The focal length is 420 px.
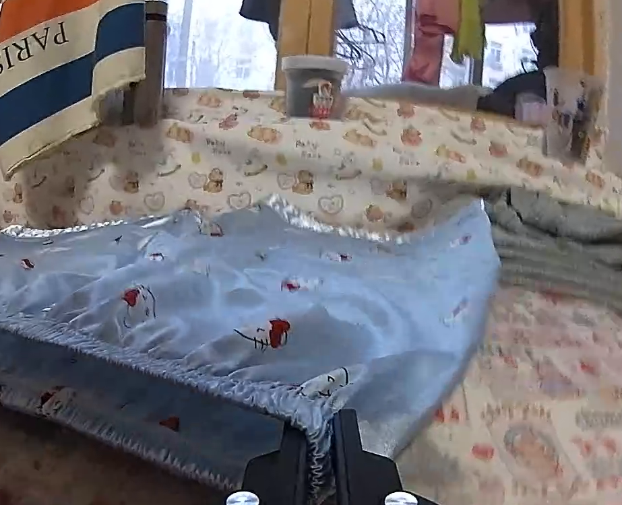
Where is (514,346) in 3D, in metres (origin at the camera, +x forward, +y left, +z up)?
(0.240, -0.132, -0.058)

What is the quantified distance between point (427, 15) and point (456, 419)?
1.156 m

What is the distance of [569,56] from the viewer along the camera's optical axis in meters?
0.655

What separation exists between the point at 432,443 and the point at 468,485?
2.8cm

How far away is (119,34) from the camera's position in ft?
1.384

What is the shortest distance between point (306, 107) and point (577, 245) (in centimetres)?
41.6

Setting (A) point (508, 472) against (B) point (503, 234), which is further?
(B) point (503, 234)

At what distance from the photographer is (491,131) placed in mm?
660

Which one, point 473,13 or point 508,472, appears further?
point 473,13

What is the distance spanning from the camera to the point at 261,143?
1.827 ft

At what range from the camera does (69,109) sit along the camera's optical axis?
0.488 m

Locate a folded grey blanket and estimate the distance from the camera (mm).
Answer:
(589, 258), 372 mm

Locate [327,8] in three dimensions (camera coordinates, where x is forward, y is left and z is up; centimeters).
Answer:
(66.6, -2.6, 45.3)

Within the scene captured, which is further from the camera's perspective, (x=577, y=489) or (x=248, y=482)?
(x=577, y=489)

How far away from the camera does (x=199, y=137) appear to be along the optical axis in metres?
0.571

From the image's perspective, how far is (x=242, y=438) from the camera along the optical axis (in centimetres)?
12.7

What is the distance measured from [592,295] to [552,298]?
0.052 meters

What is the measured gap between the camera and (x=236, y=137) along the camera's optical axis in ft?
1.840

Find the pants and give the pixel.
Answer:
(199, 305)
